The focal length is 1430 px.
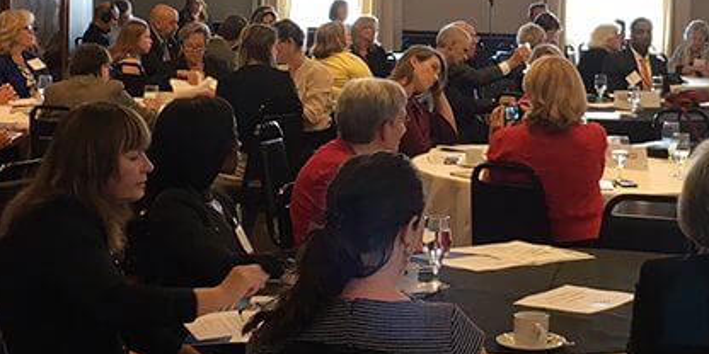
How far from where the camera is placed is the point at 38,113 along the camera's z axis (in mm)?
7351

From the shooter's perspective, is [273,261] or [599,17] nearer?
[273,261]

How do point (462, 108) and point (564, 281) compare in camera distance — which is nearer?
point (564, 281)

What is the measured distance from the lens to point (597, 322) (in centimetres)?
359

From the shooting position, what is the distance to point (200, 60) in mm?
10638

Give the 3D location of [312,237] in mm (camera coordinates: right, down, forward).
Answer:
(-74, 109, 2655)

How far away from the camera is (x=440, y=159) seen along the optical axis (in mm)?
6701

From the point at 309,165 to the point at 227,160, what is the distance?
118 centimetres

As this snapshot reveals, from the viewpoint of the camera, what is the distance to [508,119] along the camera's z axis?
26.4 feet

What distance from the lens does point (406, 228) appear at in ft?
8.68

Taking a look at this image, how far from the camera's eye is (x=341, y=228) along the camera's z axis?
2.61 m

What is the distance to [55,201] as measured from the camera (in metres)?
3.43

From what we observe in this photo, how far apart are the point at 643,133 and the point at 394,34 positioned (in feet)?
29.2

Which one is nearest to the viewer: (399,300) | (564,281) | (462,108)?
(399,300)

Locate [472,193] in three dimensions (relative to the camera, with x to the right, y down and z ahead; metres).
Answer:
(0.44, 0.06, 5.33)

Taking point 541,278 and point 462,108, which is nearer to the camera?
point 541,278

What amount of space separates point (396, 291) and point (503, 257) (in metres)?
1.79

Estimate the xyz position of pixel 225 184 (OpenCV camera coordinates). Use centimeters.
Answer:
(-67, 4, 771)

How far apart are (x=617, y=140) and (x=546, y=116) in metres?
1.51

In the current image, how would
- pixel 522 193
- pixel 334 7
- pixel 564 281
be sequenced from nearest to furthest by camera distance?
pixel 564 281 < pixel 522 193 < pixel 334 7

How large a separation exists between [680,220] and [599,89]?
714 centimetres

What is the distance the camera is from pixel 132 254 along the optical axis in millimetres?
3909

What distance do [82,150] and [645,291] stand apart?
1.41 meters
